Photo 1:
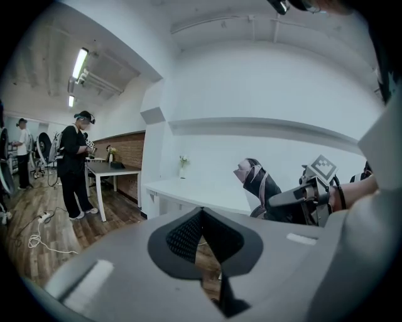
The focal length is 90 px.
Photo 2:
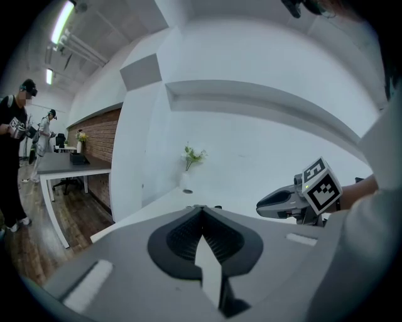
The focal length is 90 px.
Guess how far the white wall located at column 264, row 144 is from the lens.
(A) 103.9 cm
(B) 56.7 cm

(B)

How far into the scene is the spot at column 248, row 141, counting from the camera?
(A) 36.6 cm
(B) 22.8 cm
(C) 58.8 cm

(C)

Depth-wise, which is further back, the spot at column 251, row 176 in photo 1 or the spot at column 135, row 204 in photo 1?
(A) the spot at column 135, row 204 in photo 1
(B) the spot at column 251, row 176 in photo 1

(A)

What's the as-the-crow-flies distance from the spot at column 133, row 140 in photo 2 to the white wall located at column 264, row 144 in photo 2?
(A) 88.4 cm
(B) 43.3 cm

(A)

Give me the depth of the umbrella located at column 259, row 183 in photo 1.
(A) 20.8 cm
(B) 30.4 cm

(A)

